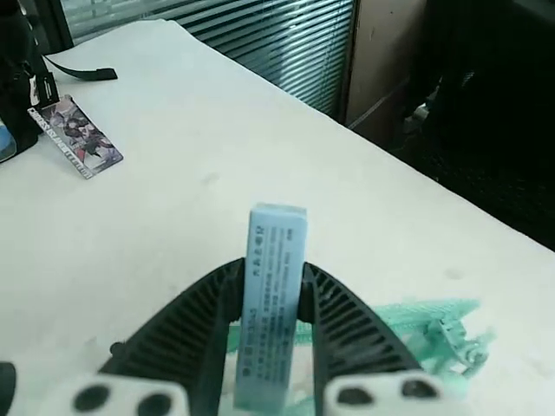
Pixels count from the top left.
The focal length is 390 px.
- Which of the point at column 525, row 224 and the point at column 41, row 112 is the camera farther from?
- The point at column 525, row 224.
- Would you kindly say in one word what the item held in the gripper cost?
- Unknown
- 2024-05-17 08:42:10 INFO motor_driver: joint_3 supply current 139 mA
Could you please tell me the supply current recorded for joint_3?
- 139 mA
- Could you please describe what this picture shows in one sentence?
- A black gripper holds a slim, light blue box with printed writing above a white table, with a teal mesh-like item behind it and a small illustrated card with a dark strap near the left edge.
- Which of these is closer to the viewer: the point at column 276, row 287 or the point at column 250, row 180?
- The point at column 276, row 287.
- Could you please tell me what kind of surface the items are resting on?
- A white tabletop
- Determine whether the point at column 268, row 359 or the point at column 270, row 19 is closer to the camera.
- The point at column 268, row 359.
